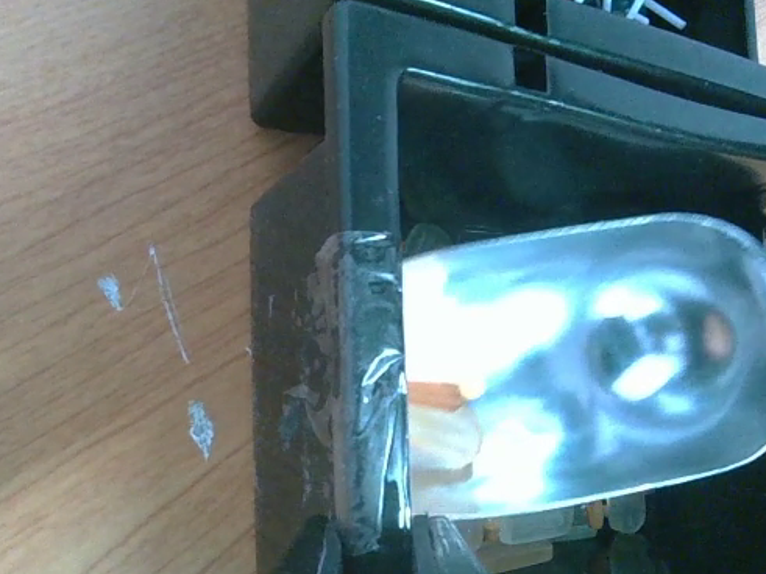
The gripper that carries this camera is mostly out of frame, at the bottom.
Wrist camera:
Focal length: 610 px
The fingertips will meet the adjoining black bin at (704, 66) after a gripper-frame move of 6.6 cm to the right, 6.9 cm up and 6.3 cm forward.
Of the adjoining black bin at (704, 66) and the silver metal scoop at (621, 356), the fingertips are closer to the silver metal scoop.
